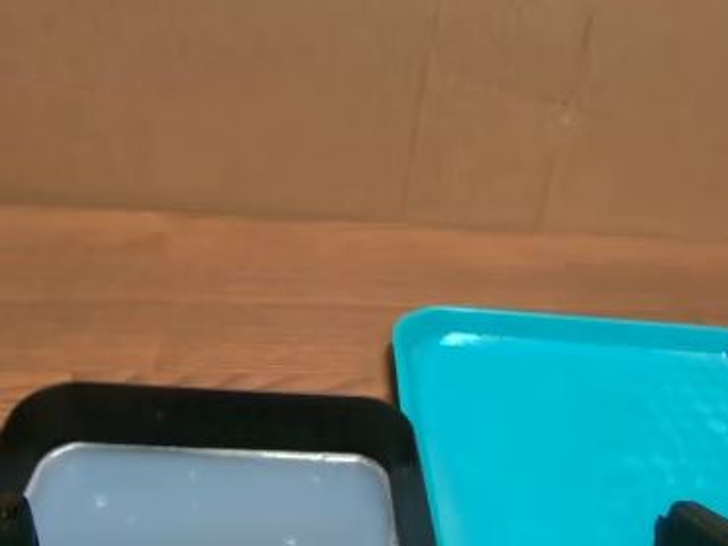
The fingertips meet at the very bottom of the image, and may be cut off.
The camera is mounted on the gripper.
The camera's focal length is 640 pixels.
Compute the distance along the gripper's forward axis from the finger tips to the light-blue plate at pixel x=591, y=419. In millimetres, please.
247 mm ahead.

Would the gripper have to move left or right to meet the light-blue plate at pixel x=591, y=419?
The light-blue plate at pixel x=591, y=419? right.

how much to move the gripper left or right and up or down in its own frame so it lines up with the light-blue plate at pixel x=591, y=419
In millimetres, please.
Shift 148 mm to the right and 161 mm down.

